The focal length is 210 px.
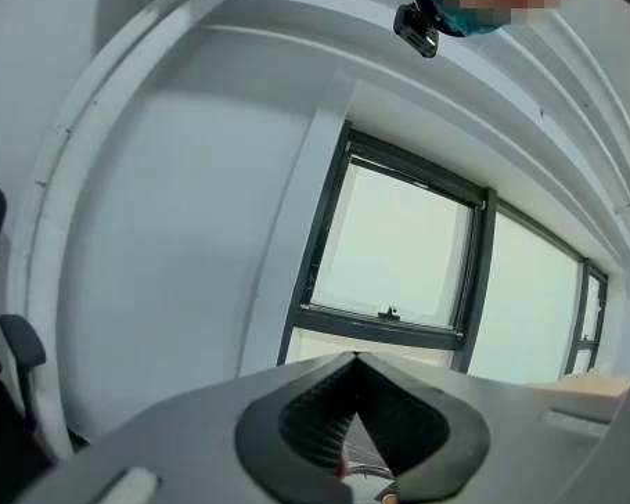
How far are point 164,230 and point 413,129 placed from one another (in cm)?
102.6

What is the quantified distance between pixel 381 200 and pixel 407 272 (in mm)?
388

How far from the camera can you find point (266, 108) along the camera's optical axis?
2.037ft

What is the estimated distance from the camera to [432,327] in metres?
0.920

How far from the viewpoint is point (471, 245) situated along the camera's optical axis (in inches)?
37.46

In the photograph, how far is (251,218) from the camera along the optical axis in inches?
23.31

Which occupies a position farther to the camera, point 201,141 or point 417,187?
point 417,187

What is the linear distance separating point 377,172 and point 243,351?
0.935 metres

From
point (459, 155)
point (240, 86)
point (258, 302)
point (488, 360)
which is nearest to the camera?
point (258, 302)

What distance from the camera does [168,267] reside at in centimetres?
56.8

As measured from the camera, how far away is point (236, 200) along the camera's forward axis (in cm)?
59.4

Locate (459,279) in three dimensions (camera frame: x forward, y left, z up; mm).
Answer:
(976, -788, -154)

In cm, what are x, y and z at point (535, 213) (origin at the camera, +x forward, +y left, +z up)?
(92.5, -146.3, 26.7)

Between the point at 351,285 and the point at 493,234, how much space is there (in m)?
0.877

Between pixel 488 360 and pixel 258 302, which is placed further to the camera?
pixel 488 360

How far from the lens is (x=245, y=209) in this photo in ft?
1.945

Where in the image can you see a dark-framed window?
[398, 256]

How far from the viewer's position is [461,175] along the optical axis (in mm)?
952
